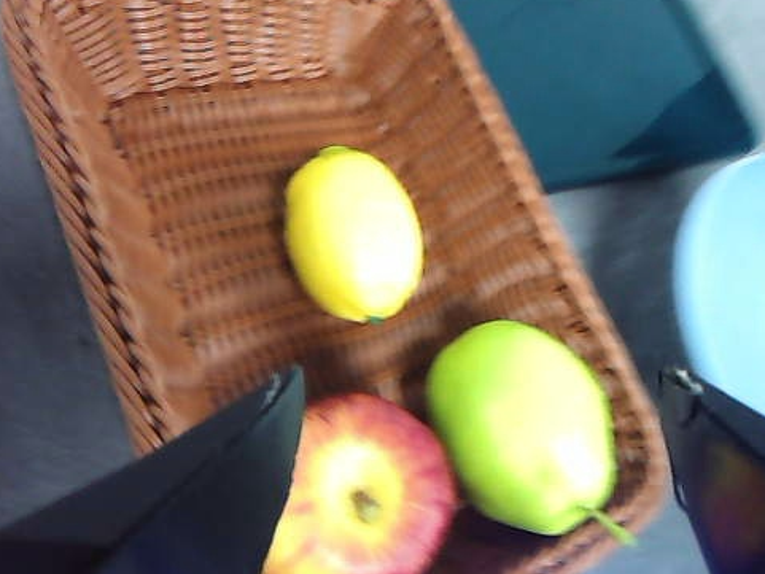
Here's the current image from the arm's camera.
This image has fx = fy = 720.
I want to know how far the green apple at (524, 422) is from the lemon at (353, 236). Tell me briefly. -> Just about 10.0 centimetres.
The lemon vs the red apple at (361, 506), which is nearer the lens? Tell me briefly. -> the red apple
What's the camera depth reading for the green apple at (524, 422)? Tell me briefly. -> Roughly 27.3 centimetres from the viewpoint.
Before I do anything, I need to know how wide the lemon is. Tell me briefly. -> About 5.8 centimetres across.
